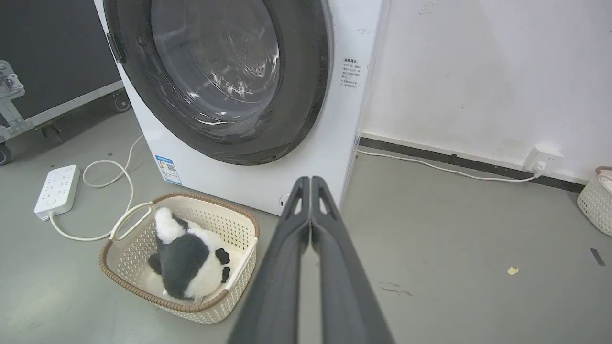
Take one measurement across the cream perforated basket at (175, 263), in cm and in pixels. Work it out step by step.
True span ≈ 26.1 cm
Endpoints: (155, 304), (209, 196)
Span in the image = √((209 - 155)² + (304 - 196)²) = 121 px
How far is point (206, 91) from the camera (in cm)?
58.2
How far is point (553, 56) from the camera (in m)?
0.685
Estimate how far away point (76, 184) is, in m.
0.823
